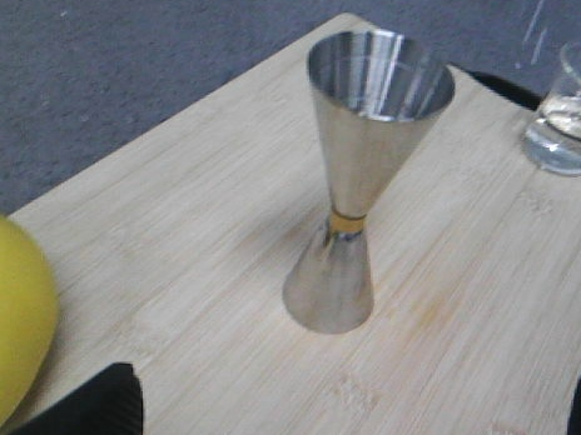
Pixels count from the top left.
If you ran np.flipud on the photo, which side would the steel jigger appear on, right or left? right
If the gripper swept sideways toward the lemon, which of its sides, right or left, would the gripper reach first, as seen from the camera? right
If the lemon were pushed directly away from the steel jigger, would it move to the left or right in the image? left
